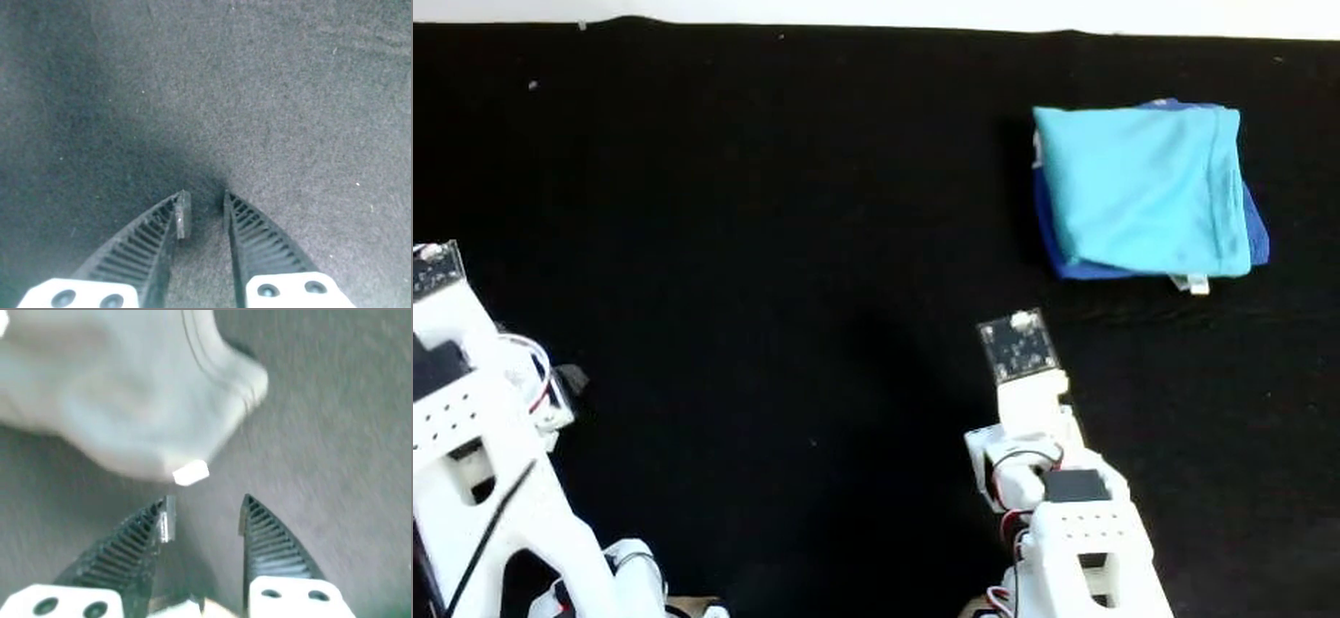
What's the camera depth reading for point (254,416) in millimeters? 177 mm
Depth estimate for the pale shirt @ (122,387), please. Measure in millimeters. 162 mm
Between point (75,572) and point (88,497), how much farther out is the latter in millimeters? 106 mm
